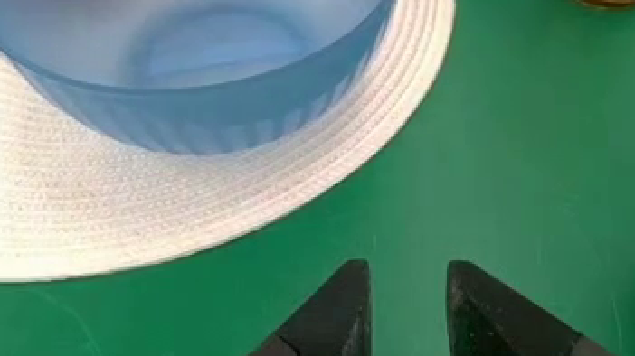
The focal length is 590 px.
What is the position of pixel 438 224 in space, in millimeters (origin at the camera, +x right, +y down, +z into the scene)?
(50, 19, 240)

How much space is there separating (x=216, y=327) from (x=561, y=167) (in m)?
0.162

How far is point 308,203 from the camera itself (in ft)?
0.815

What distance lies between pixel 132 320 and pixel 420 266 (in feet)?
0.366

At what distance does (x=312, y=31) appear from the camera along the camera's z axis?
298 millimetres

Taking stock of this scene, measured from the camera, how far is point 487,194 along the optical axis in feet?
0.812

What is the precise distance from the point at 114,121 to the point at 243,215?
62mm

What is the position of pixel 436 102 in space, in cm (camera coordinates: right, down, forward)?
(5.8, -3.7, 28.0)

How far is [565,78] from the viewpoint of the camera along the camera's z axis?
0.286m

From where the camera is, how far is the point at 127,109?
204 millimetres

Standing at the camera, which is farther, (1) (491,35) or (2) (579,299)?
(1) (491,35)

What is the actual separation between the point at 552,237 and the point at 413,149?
0.235 feet

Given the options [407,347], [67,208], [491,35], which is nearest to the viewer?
[407,347]

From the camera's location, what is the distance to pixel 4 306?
228mm

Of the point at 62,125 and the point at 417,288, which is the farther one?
the point at 62,125

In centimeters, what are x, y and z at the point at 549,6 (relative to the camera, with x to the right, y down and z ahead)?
(12.9, -9.6, 32.0)

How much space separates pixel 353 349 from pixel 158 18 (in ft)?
0.896

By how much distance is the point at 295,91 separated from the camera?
21.1 cm

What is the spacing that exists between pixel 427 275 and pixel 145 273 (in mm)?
111

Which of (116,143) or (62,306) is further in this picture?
(116,143)

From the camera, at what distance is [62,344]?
0.218 meters

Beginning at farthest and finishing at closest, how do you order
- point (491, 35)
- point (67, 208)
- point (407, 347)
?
1. point (491, 35)
2. point (67, 208)
3. point (407, 347)

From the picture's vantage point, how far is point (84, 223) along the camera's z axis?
246 millimetres
